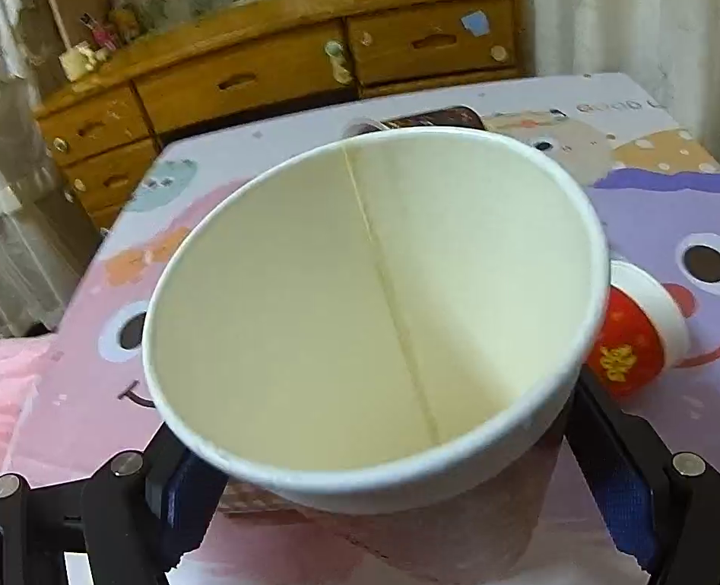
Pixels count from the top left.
The large red paper cup at <372, 306> and the surface at <149, 413>: which of them is farther from the lens? Reply in plain English. The surface at <149, 413> is farther.
Depth check: is the surface at <389, 216> in front of the surface at <630, 469> from the camera's point of view? no
Work out which of the surface at <382, 218> and the surface at <201, 198> is closer to the camera. Reply in plain English. That would be the surface at <382, 218>.
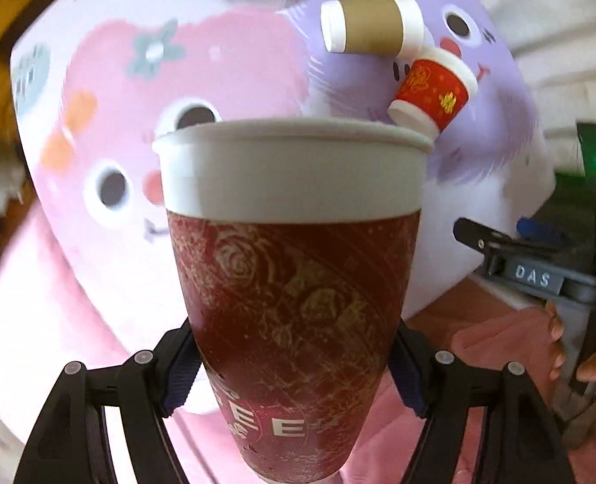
The surface at <187, 90> and the tall dark red paper cup at <294, 268>: which of them is farther from the lens? Reply in plain English. The surface at <187, 90> is farther.
Depth check: is the surface at <387, 276> in front of the surface at <162, 228> from the camera's point of view? yes
Work out which of the cartoon-printed table at <137, 97> and the surface at <188, 370> is closer to the camera. Reply in plain English. That would be the surface at <188, 370>.
